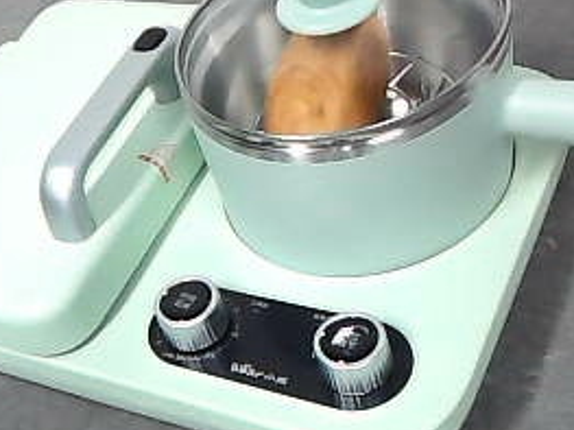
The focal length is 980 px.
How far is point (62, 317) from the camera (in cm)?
49.0
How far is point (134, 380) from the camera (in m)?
0.483
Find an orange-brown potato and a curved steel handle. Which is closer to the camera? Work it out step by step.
Orange-brown potato: at (330, 77), depth ≈ 45.8 cm
Curved steel handle: at (145, 66), depth ≈ 52.9 cm
Depths: 45.8 < 52.9
Closer: orange-brown potato
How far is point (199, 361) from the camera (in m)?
0.476
